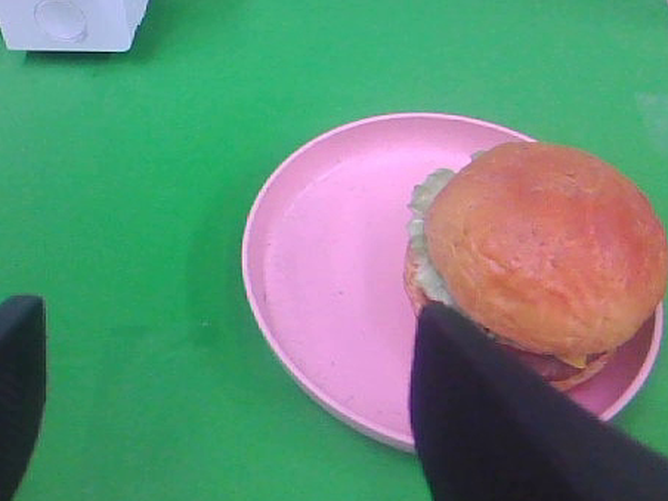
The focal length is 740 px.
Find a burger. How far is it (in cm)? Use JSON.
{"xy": [543, 243], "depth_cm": 30.7}
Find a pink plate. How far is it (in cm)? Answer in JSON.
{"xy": [331, 260], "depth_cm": 41.3}
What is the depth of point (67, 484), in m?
0.342
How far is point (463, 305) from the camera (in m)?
0.327
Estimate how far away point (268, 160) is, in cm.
46.8
